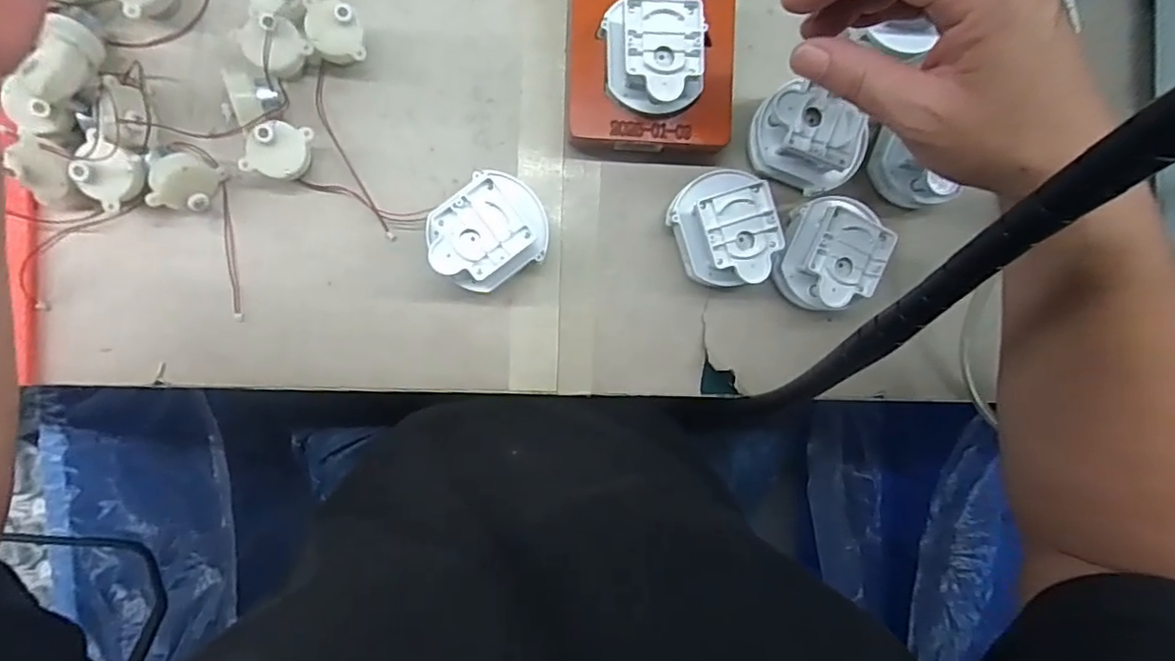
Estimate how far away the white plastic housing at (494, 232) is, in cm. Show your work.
Endpoints: (424, 230), (548, 230)
Actual size ~ 7.4 cm
Size in the image = 548 - 424 = 124 px
Focal length ~ 600 px
Depth = focal length * actual size / size in the image = 600 * 7.4 / 124 = 35.8 cm
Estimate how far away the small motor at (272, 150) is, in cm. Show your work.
Endpoints: (245, 141), (311, 157)
Actual size ~ 4.0 cm
Size in the image = sqrt((311 - 245)**2 + (157 - 141)**2) = 68 px
Depth = focal length * actual size / size in the image = 600 * 4.0 / 68 = 35.3 cm
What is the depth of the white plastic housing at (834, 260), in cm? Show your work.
Endpoints: (855, 199), (806, 309)
Actual size ~ 7.5 cm
Size in the image = sqrt((855 - 806)**2 + (309 - 199)**2) = 120 px
Depth = focal length * actual size / size in the image = 600 * 7.5 / 120 = 37.5 cm
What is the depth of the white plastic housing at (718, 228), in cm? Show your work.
Endpoints: (665, 223), (781, 223)
Actual size ~ 7.2 cm
Size in the image = 781 - 665 = 116 px
Depth = focal length * actual size / size in the image = 600 * 7.2 / 116 = 37.2 cm
